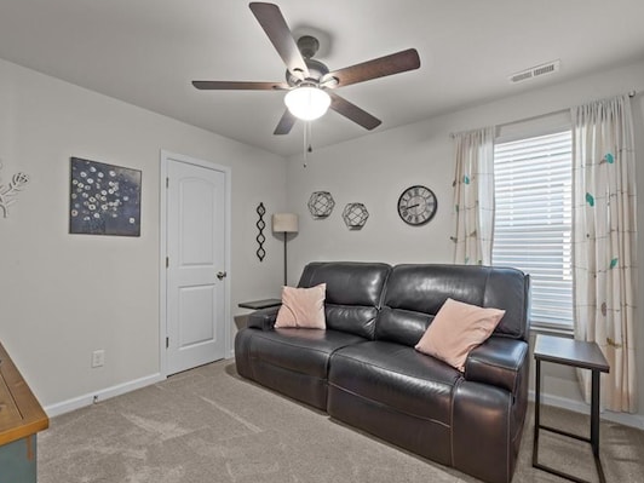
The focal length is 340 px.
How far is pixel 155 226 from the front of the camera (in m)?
3.26

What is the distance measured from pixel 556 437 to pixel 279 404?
1940 mm

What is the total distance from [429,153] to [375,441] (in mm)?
2597

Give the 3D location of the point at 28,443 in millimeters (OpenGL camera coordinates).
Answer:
(-795, -549, -931)

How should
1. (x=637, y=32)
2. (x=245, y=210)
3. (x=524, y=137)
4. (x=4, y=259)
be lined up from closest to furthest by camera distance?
(x=637, y=32) → (x=4, y=259) → (x=524, y=137) → (x=245, y=210)

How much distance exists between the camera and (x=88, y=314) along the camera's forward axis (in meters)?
2.79

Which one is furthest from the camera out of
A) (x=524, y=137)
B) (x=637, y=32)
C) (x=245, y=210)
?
(x=245, y=210)

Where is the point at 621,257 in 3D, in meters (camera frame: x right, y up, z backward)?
(2.06, -0.11, -2.29)

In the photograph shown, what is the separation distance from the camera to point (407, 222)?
11.6 feet

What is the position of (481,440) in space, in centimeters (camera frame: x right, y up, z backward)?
(82, -103, -172)

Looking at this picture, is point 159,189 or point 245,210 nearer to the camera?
point 159,189

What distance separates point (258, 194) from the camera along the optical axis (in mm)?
4291

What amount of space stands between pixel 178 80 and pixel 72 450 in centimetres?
260

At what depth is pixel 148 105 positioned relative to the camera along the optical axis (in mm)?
3110

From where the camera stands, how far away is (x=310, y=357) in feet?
8.46

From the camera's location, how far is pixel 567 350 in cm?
197

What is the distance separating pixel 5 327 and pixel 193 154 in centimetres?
209

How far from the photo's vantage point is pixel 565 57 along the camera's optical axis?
2274 mm

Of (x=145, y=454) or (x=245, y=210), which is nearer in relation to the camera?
(x=145, y=454)

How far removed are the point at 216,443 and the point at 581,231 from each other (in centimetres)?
293

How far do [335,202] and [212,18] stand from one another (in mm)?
2482

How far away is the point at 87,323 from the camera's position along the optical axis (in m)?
2.78

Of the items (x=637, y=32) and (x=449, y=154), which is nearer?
(x=637, y=32)
